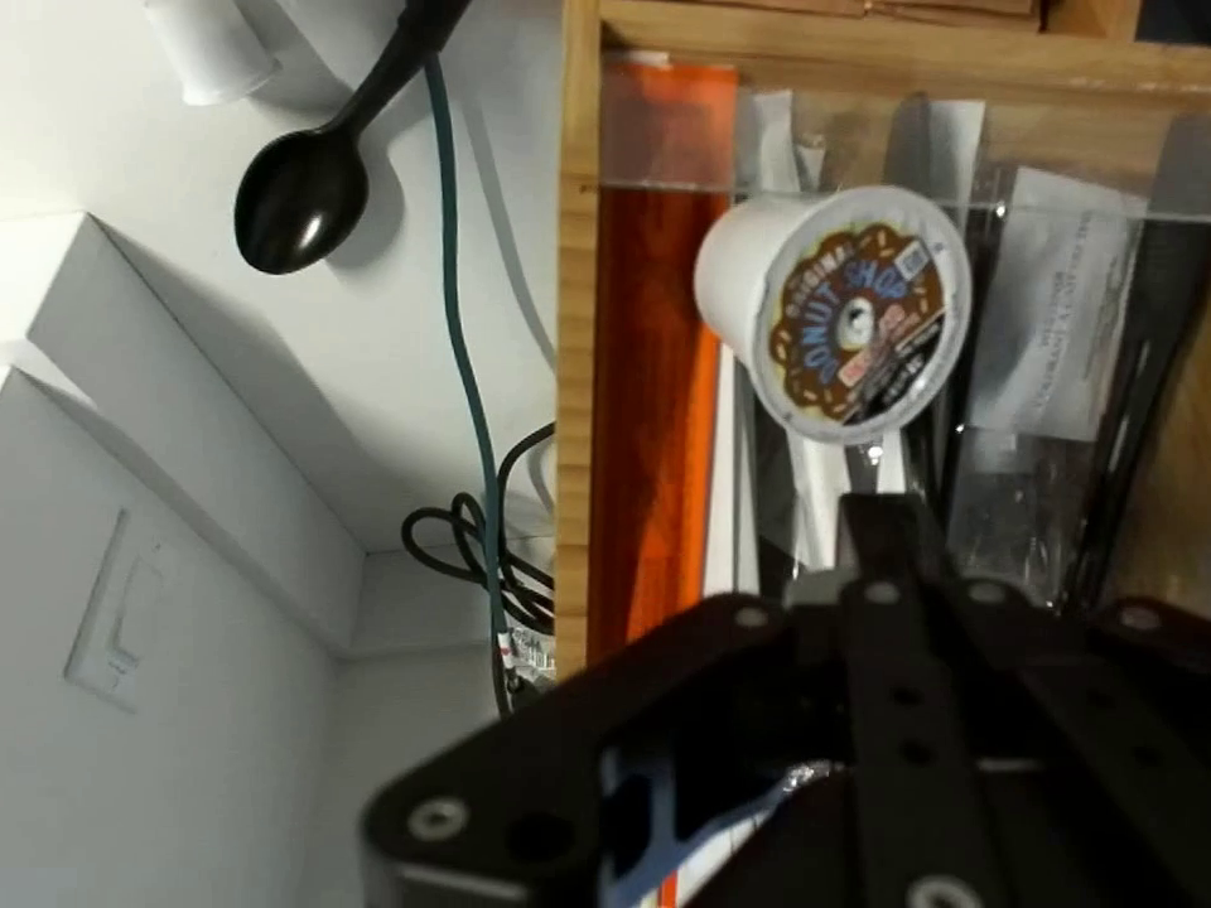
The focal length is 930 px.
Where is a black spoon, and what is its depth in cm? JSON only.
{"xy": [302, 193], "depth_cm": 52.4}
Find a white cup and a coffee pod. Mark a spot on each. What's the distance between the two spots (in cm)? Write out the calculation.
White cup: at (223, 64), depth ≈ 44.7 cm
Coffee pod: at (834, 275), depth ≈ 17.4 cm
Difference in the image plane ≈ 30.1 cm
Depth difference = 44.7 - 17.4 = 27.3 cm
Distance = √(difference in the image plane² + depth difference²) = √(30.1² + 27.3²) = 40.6 cm
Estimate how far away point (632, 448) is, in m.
0.221
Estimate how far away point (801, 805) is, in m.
0.091
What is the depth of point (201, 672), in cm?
65.8
